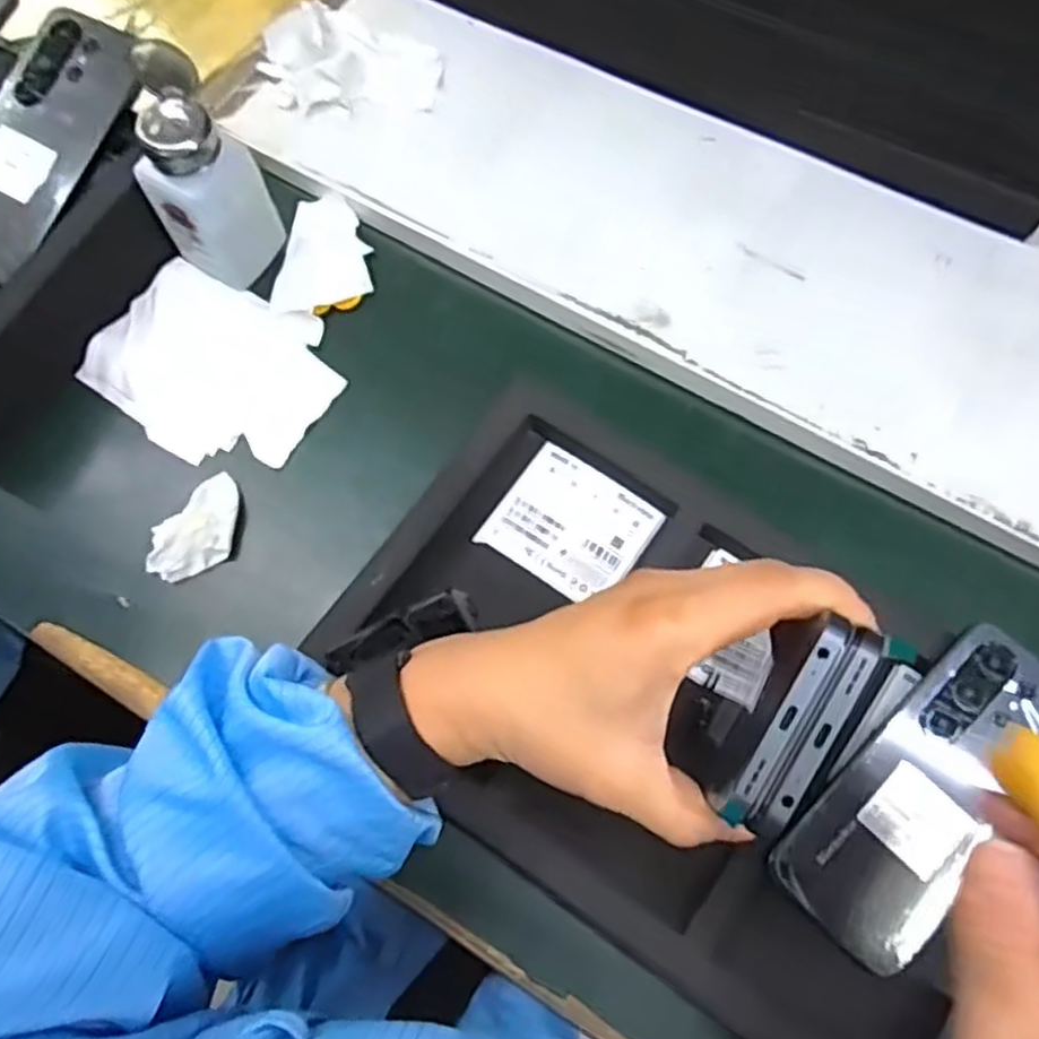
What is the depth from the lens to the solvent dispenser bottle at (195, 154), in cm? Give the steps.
Edges: (133, 46), (269, 272)
Real size across the view ≈ 15.2 cm
Apparent size = √((269 − 133)² + (272 − 46)²) = 264 px
Focal length ≈ 790 px
Depth = focal length × real size ÷ apparent size = 790 × 15.2 ÷ 264 = 45.5 cm
